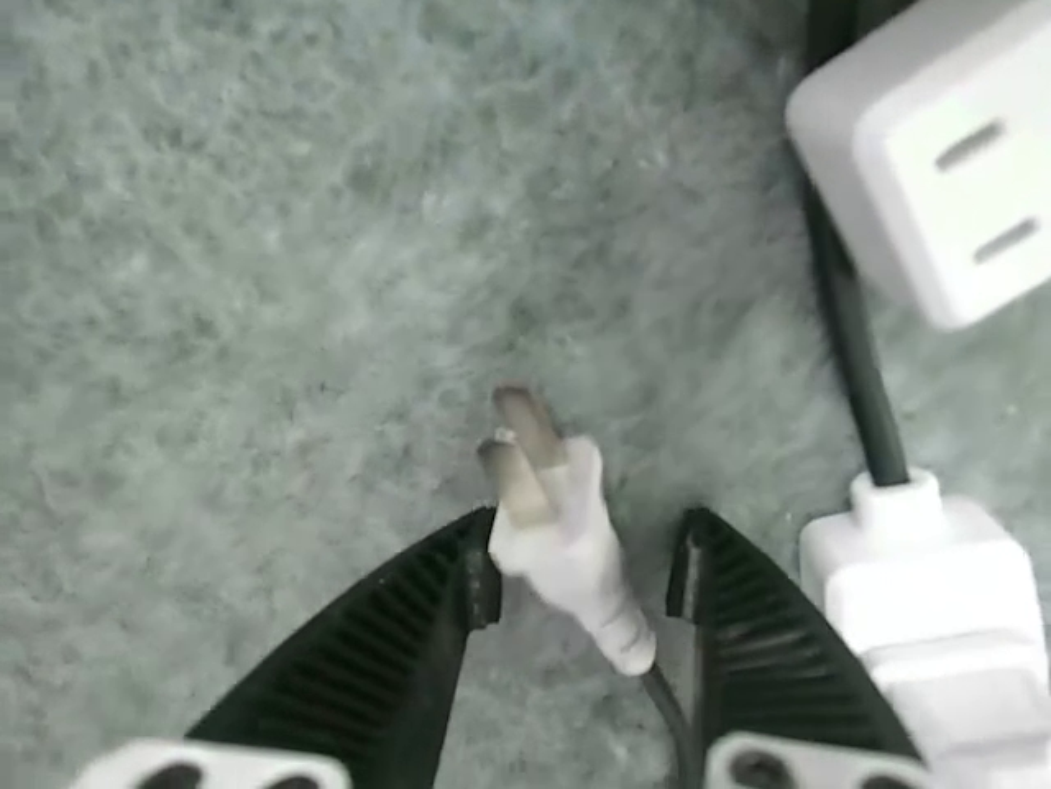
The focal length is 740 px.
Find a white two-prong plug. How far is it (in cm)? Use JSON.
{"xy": [557, 523], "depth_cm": 10.4}
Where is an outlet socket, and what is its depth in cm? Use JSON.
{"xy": [936, 156], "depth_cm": 7.4}
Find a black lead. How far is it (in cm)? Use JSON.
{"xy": [854, 329], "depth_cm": 10.5}
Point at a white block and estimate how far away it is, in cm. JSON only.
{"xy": [920, 610], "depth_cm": 10.5}
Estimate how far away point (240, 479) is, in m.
0.122
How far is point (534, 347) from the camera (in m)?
0.110
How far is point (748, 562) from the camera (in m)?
0.105
